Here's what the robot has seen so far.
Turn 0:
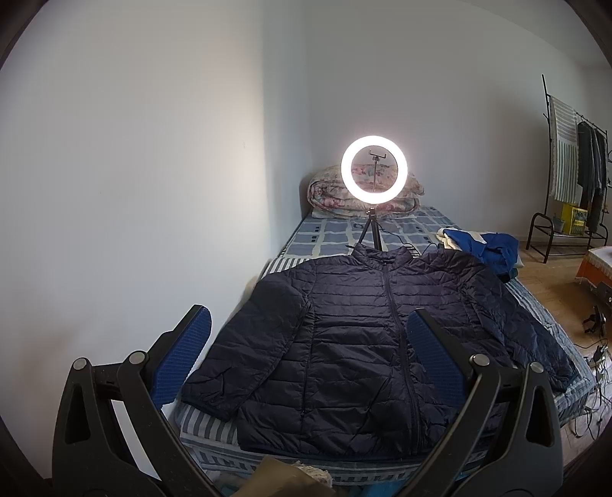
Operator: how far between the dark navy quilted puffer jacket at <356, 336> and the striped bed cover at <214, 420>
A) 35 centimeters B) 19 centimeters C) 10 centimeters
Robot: A
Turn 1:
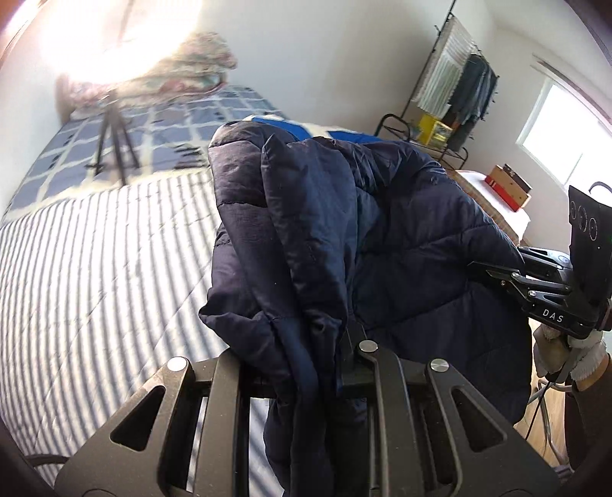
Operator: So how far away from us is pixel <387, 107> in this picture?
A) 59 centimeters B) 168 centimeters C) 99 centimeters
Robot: B
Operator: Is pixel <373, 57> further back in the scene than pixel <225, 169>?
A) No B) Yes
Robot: B
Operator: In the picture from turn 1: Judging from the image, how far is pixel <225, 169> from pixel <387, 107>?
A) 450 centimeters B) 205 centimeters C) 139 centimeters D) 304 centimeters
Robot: B
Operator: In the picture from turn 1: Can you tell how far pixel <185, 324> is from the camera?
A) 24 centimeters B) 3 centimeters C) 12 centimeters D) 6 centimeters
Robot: A
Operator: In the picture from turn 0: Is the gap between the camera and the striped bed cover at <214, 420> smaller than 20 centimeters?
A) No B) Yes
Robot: A
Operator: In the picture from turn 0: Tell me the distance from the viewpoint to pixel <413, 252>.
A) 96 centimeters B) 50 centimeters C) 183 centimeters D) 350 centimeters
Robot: A
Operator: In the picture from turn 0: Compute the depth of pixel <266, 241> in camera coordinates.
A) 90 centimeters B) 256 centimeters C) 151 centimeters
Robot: A
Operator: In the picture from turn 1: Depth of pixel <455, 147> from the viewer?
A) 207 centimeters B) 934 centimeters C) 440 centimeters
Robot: A
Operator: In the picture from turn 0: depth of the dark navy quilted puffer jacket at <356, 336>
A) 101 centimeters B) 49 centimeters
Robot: B
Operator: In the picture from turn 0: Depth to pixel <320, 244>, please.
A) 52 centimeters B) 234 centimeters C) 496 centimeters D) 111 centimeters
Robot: D
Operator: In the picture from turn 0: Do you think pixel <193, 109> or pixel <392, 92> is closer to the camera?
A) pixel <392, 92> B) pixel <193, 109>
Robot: B
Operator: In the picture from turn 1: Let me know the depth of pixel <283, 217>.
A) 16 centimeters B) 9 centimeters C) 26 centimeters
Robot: B
